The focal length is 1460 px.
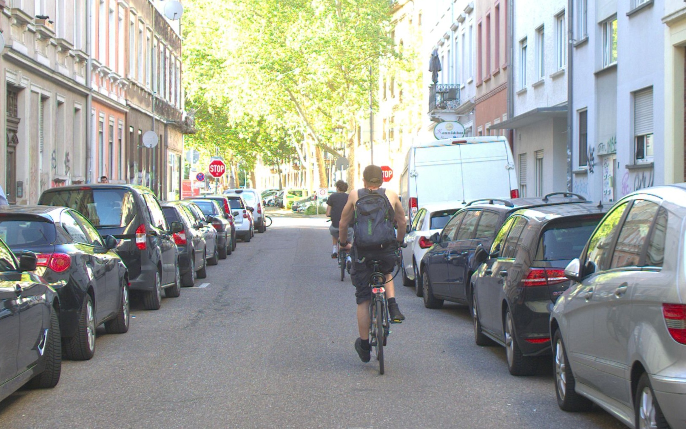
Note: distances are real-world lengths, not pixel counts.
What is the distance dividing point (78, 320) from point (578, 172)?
72.5 feet

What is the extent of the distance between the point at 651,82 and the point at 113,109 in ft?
71.4

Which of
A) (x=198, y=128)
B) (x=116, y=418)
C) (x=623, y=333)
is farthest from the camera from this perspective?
(x=198, y=128)

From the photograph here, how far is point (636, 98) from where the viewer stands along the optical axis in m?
26.3

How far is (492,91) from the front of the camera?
4847 centimetres

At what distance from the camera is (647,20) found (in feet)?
83.3

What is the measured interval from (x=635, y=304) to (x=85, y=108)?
3121 cm

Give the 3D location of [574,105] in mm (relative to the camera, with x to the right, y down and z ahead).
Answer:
(4983, -2322, 31436)

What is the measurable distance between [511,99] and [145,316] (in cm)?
2621

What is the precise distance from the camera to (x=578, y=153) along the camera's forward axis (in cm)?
3372

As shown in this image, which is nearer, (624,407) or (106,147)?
(624,407)

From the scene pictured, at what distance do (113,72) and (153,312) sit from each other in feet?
80.7

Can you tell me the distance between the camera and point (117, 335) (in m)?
16.2

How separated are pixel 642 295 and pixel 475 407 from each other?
10.8 feet

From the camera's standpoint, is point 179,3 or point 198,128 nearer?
point 179,3

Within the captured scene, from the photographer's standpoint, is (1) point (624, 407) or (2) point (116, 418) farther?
(2) point (116, 418)

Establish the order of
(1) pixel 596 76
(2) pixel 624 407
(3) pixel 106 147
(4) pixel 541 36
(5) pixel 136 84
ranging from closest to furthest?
1. (2) pixel 624 407
2. (1) pixel 596 76
3. (4) pixel 541 36
4. (3) pixel 106 147
5. (5) pixel 136 84

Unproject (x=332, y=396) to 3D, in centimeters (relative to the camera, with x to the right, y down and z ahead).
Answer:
(-8, 136, 1097)

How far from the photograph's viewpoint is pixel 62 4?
34996mm

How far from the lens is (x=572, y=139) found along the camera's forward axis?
111ft

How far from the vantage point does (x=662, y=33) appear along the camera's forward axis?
79.8 feet

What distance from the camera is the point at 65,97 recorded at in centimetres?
3503

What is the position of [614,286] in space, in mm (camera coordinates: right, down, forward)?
(1670, 438, 8988)
